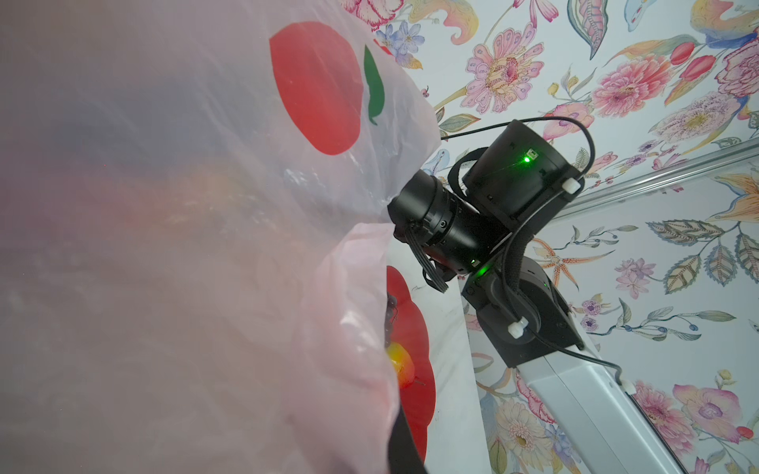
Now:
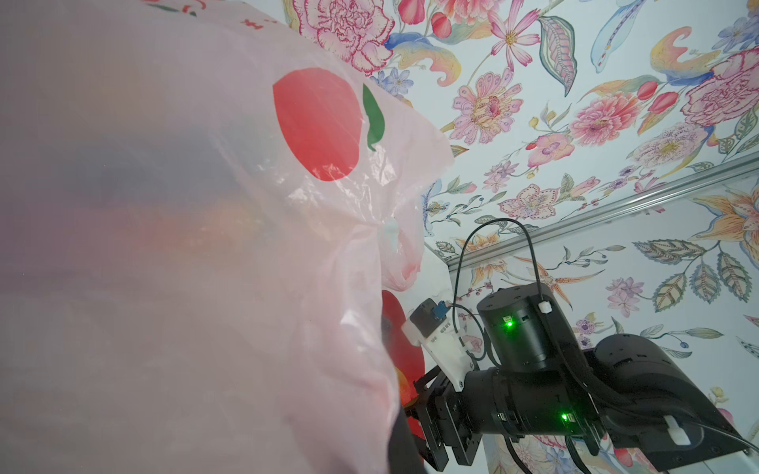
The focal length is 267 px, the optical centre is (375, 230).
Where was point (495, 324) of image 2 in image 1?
moved
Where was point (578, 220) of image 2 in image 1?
[590, 198]
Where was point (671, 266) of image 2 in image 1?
[686, 247]
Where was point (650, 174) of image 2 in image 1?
[672, 150]
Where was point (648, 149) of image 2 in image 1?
[673, 122]
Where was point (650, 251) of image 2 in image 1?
[664, 232]
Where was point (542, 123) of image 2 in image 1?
[562, 90]
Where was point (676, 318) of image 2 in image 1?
[686, 300]
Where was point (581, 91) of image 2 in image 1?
[609, 53]
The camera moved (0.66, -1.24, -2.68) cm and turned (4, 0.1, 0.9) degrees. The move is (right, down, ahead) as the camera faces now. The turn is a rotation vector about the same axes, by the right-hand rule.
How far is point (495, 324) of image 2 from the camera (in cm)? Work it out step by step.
Same point in image 1: it moved, so can't triangulate
Depth by eye: about 25.2 cm
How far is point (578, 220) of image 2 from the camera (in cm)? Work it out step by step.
Same point in image 1: (590, 198)
Lens distortion: small
Corrected for the turn = (590, 198) rotated by (-4, -0.1, -0.9) degrees = (587, 213)
Disparity in x = 587 - 578 = 9 px, too small to triangulate
Depth by eye: about 79.0 cm
